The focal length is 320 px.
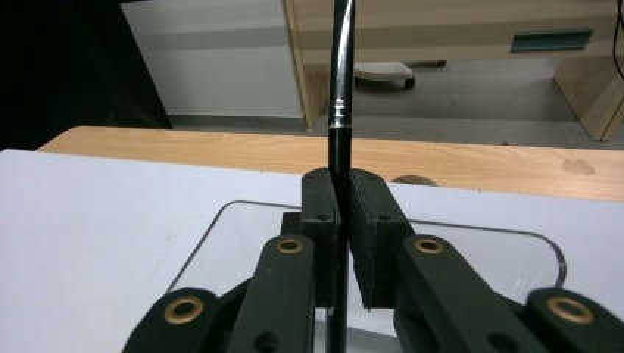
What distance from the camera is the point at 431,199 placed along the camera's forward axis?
0.870ft

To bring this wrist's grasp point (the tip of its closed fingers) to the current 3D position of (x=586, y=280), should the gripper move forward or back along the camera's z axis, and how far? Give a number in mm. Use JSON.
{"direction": "forward", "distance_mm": 83}

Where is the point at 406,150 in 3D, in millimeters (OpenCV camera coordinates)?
(106, -28, 354)

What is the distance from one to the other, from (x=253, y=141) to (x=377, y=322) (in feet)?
0.922

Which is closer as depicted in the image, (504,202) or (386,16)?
(504,202)

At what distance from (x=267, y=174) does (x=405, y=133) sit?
120.5 cm

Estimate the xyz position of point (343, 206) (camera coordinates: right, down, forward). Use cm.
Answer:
(1.0, 1.0, 10.0)

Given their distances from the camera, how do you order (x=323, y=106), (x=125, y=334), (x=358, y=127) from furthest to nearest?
1. (x=323, y=106)
2. (x=358, y=127)
3. (x=125, y=334)

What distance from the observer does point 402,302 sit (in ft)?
0.241

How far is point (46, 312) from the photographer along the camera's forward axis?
0.766ft

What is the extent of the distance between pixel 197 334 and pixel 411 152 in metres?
0.331

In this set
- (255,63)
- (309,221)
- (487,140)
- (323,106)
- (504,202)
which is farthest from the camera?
(323,106)

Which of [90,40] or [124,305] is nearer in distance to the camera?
[124,305]

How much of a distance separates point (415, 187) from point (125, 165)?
1.067 ft

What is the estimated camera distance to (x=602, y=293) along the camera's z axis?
0.189 metres

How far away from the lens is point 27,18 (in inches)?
43.84

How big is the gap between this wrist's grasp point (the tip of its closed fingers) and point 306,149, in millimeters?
271

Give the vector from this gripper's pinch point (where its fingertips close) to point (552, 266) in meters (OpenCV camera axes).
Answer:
(0.147, 0.052, 0.093)

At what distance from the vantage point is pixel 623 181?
27.7 centimetres

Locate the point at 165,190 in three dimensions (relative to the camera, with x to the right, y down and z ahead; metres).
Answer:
(-0.150, 0.015, 0.328)

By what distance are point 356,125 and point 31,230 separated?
1.347m

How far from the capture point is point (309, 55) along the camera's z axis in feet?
4.429

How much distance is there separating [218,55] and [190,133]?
1101 mm

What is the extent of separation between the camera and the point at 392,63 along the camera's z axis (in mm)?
1746

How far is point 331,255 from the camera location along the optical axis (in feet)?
0.254

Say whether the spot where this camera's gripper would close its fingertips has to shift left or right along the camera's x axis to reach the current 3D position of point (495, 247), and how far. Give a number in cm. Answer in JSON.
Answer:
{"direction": "right", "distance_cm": 11.9}
